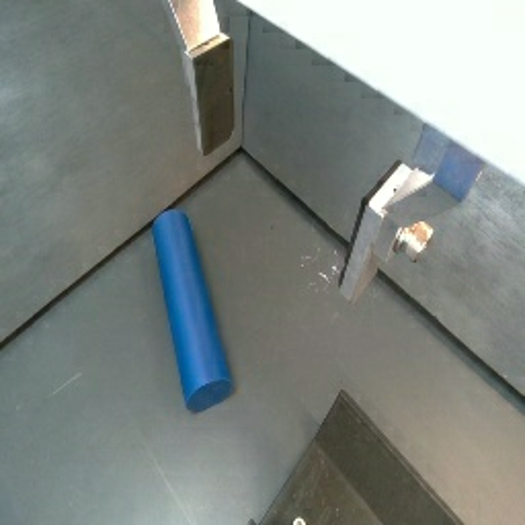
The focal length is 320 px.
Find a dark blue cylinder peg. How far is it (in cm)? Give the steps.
Position in the image: (189, 310)
Opposite edges: (169, 314), (209, 305)
Span in the image = √((209 - 169)² + (314 - 305)²) = 41 px
Actual span ≈ 3.5 cm
Distance from the camera = focal length · actual span / span in the image = 320 · 3.5 / 41 = 27.3 cm
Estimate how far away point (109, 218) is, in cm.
34.5
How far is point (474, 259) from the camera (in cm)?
29.3
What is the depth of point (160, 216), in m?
0.332
